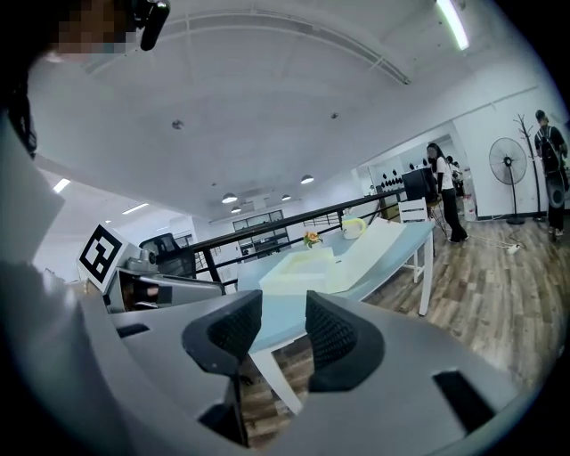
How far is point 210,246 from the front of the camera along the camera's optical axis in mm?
1030

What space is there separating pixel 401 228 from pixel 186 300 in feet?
1.464

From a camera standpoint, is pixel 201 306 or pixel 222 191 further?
pixel 222 191

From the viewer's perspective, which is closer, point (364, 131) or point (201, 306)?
point (201, 306)

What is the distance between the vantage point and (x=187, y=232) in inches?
180.60

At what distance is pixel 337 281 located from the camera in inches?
15.48

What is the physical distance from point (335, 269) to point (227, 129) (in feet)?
11.278

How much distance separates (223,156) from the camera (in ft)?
10.996

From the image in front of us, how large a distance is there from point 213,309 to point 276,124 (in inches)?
148.86

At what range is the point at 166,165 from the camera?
244.1cm

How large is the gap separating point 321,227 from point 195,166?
6.163m

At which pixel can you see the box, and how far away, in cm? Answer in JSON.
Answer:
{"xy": [325, 264], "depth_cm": 59.3}

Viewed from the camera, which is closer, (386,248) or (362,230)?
(386,248)

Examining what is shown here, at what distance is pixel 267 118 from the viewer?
8.514ft

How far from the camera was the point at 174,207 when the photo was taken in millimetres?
3296

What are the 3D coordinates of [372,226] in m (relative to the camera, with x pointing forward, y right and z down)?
(0.529, 0.382, 0.010)

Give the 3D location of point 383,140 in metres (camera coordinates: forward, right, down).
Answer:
(2.840, 2.680, -2.312)

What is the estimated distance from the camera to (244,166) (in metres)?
4.172
